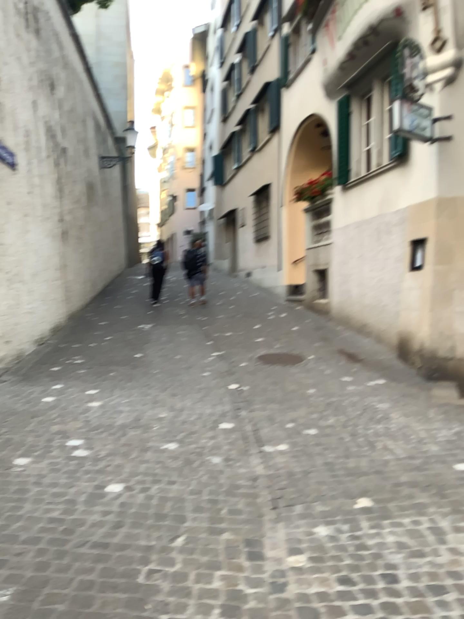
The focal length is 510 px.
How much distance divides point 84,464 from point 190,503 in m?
0.91

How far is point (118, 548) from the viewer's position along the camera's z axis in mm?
2482

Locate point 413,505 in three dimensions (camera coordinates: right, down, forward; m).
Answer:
(1.08, 1.20, 3.02)

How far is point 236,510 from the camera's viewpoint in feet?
9.71

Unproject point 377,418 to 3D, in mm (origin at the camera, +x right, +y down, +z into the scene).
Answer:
(1386, 1097, 4855)

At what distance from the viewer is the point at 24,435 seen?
4004mm

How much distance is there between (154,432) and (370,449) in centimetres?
176

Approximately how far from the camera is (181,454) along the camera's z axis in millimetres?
3850

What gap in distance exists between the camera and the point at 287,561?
2.44 metres

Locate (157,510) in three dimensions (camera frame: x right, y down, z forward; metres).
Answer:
(-0.42, 1.18, 2.90)

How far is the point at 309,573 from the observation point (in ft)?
7.70

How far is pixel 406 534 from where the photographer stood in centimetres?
268

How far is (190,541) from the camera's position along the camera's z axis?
8.48 feet

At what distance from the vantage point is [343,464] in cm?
370
